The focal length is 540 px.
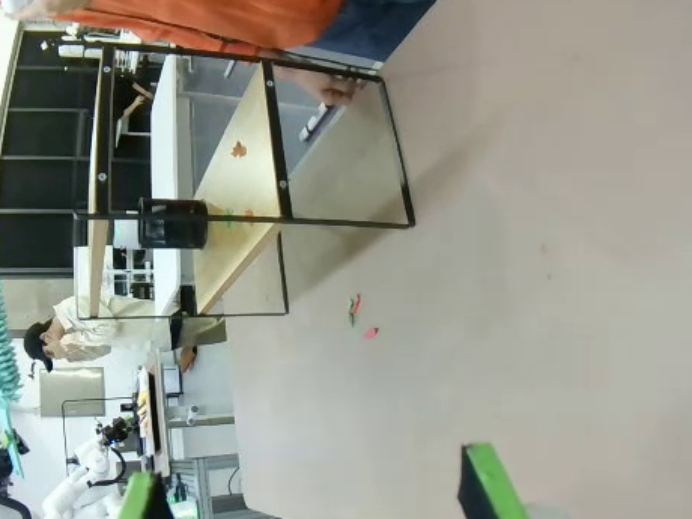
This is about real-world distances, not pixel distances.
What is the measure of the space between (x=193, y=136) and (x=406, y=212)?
1.772 metres

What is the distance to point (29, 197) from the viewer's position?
5774 millimetres

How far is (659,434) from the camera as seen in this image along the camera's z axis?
1.068ft

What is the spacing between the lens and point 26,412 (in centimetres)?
518.8

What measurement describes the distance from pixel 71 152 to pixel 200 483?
17.599ft

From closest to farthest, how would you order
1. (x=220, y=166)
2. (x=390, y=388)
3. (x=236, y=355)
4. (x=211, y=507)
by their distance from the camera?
(x=390, y=388) < (x=220, y=166) < (x=236, y=355) < (x=211, y=507)

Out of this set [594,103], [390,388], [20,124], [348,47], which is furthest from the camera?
[20,124]

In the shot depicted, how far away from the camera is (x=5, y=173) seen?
566.6cm

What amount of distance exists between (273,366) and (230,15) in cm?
62.4

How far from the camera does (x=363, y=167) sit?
2.335ft

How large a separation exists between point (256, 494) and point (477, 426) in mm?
750

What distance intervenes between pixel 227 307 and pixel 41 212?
5.733 meters

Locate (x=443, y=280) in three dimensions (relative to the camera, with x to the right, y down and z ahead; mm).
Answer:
(102, 21, 562)

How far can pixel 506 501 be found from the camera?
0.348ft

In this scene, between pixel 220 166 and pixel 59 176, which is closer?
pixel 220 166

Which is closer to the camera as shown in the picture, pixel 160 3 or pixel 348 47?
pixel 160 3

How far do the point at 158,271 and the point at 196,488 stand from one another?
3.324 feet

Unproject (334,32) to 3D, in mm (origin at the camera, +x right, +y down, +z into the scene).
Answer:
(-12, -351, 788)

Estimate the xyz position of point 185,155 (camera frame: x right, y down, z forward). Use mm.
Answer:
(-616, -412, 2019)

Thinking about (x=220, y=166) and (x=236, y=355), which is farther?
(x=236, y=355)

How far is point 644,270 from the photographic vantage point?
0.350m

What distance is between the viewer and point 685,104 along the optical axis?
1.033 feet

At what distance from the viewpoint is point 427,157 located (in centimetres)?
58.5
